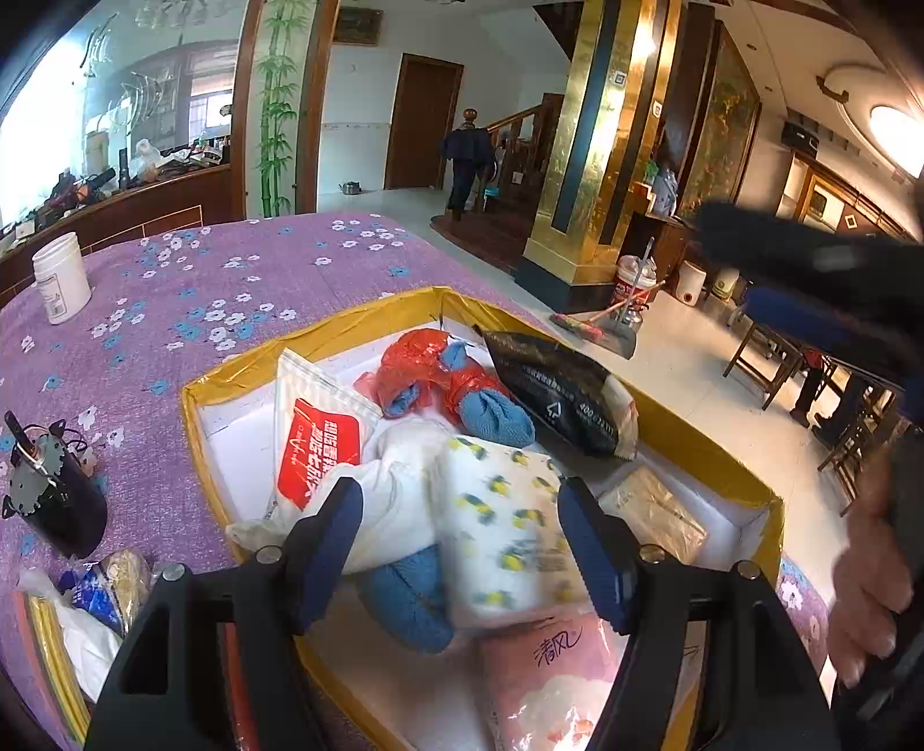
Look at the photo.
Question: For someone being photographed and looking back at this camera, is the red-and-white pouch on their right or left?
Answer: Right.

Question: In a per-half count of items, which half's total, left or right, does the red-and-white pouch not add to?
Answer: Right.

